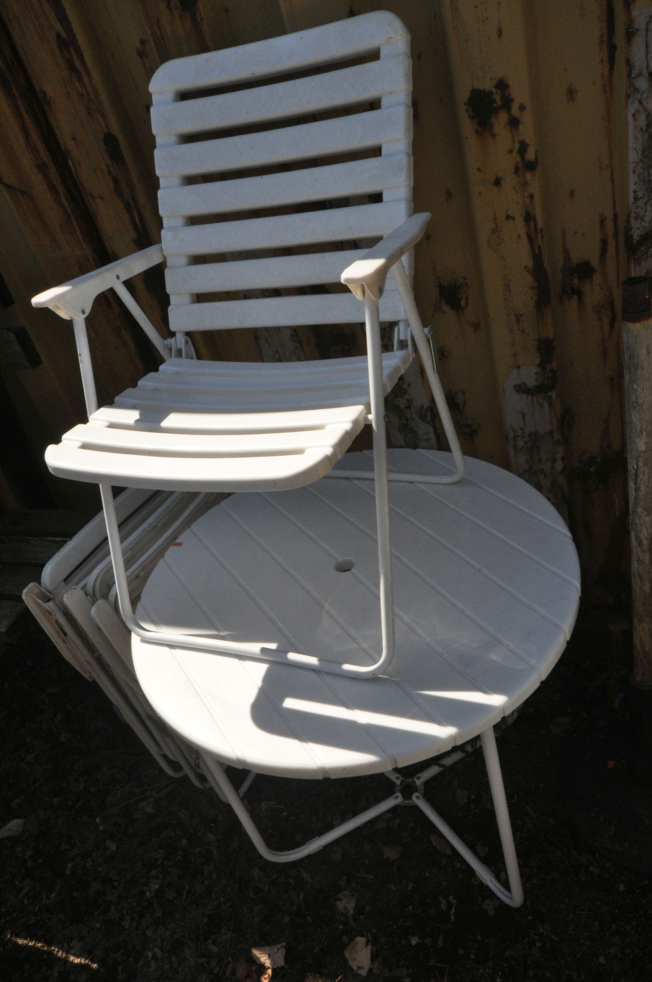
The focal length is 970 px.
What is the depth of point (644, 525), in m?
1.520
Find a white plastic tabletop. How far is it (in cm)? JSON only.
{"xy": [312, 607], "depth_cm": 157.9}
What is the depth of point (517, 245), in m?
1.717
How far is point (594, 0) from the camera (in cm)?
151.2
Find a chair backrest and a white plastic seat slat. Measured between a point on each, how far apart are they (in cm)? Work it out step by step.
Chair backrest: pixel (282, 173), depth ≈ 176.9 cm
White plastic seat slat: pixel (204, 441), depth ≈ 146.8 cm
Gap across the image ≈ 51.5 cm
Depth gap = 176.9 - 146.8 = 30.1 cm
Total distance = √(gap across the image² + depth gap²) = √(51.5² + 30.1²) = 59.7 cm
